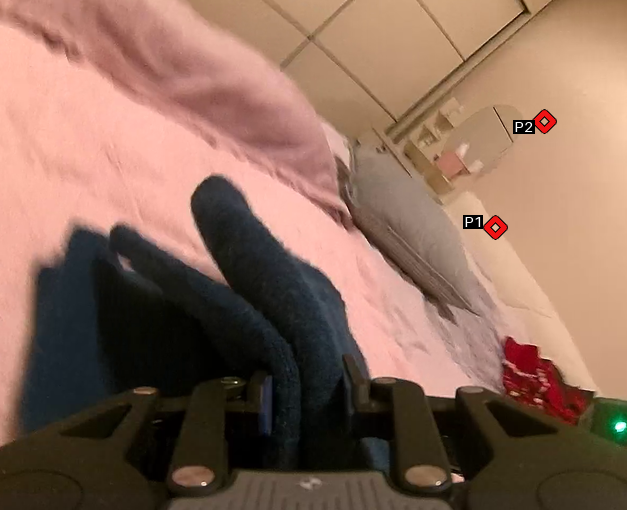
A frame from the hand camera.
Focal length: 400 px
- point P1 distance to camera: 1.56 meters
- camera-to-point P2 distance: 1.70 meters
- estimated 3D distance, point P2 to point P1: 0.71 meters
